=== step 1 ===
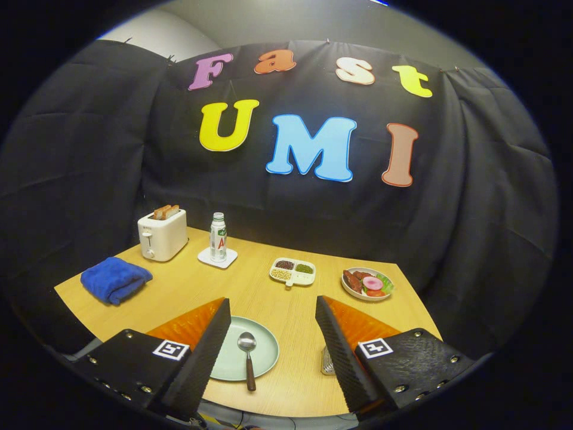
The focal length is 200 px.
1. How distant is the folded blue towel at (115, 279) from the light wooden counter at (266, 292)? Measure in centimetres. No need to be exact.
Roughly 45 centimeters
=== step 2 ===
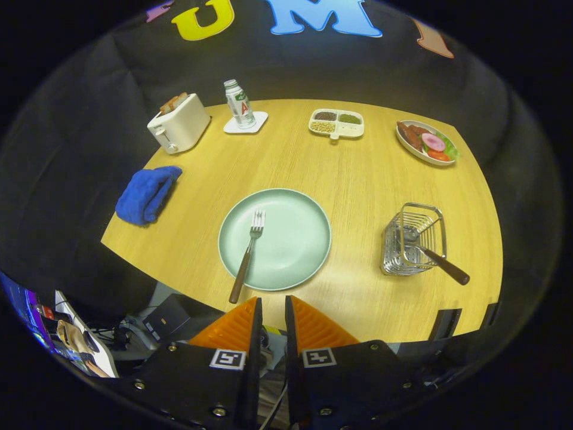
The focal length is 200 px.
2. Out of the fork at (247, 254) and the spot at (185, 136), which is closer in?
The fork at (247, 254)
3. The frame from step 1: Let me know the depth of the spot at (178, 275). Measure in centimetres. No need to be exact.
Roughly 56 centimeters
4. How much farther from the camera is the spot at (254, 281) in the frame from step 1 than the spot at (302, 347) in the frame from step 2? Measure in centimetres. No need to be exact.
52 centimeters
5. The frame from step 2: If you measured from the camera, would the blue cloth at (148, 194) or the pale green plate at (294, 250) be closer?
The pale green plate
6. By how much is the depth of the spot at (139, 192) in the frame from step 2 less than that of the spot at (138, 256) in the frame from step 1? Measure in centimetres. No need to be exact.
21 centimeters
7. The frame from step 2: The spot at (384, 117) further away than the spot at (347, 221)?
Yes
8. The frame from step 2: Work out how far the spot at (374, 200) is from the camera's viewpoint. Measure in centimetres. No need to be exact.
Roughly 37 centimeters
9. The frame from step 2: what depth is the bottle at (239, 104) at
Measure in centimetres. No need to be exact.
Roughly 49 centimeters
